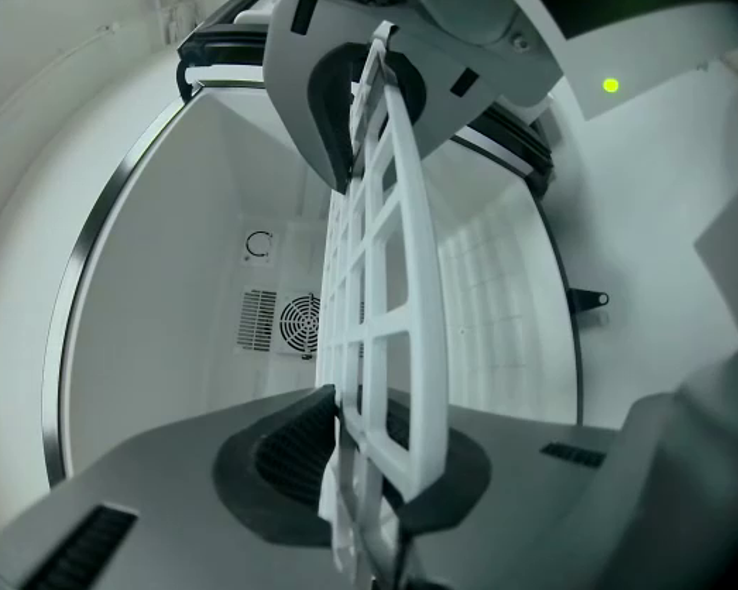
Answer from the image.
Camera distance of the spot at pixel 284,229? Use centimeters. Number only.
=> 30.9
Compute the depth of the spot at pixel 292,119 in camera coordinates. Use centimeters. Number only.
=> 7.0
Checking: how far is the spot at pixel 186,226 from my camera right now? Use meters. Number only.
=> 0.172
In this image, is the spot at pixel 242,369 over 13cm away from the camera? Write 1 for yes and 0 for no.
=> 1
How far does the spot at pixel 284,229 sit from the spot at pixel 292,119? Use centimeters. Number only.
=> 26.1
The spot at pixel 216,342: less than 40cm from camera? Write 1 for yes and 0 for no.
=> 1
